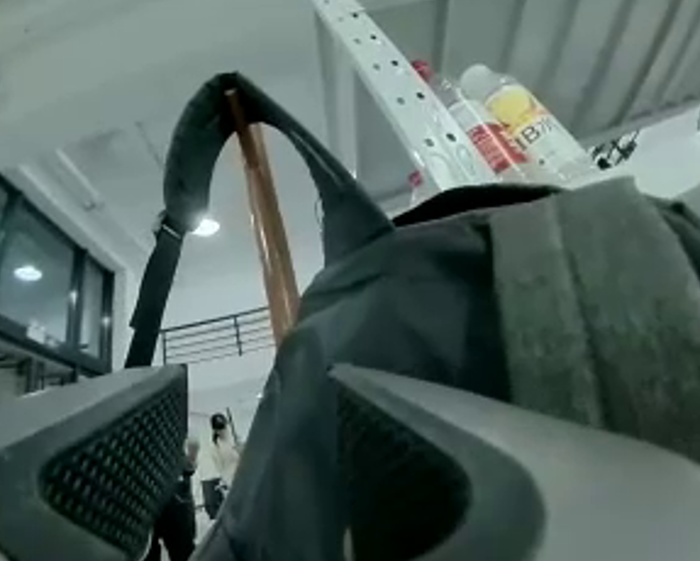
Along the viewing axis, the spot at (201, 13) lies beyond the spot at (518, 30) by 52.2 cm.
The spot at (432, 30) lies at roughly 54.3 cm from the camera.
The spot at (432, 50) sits 58.0 cm from the camera.
